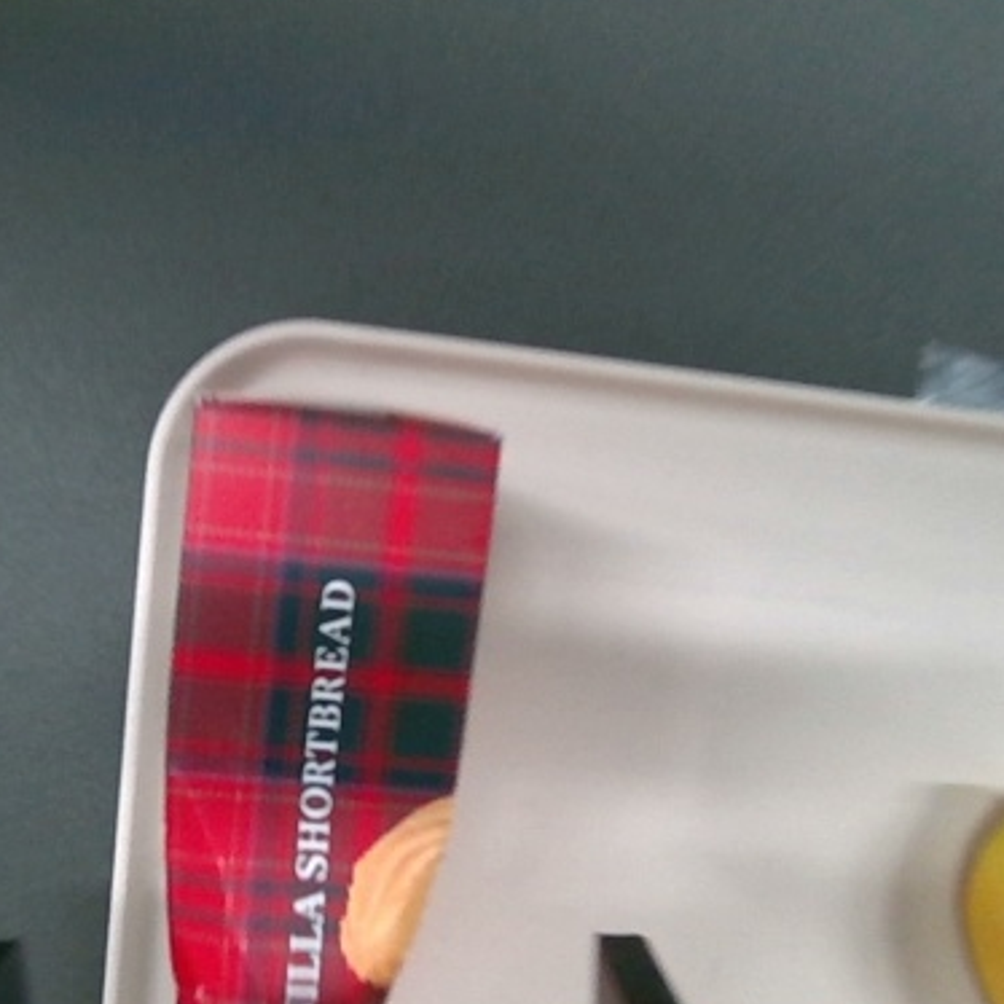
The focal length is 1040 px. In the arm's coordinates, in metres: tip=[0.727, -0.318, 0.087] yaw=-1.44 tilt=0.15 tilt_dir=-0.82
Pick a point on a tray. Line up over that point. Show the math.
Tray: pixel (793, 618)
Spot straight below the gripper: (303, 951)
Offset right in the picture ~ 0.121 m
Offset up in the picture ~ 0.045 m
Picture right, in the arm's axes = (cos(yaw), sin(yaw)) = (cos(-1.44), sin(-1.44)) = (0.130, -0.991)
Picture up, in the arm's axes = (-sin(yaw), cos(yaw)) = (0.991, 0.130)
Move = offset right * picture right + offset up * picture up = 0.121 * (0.130, -0.991) + 0.045 * (0.991, 0.130) = (0.060, -0.114) m
Target = tip + move = (0.727, -0.318) + (0.060, -0.114) = (0.787, -0.432) m
Distance to move = sqrt(0.060**2 + (-0.114)**2) = 0.129 m
Lined up already (within 0.02 m)? 0.129 >= 0.02, so no
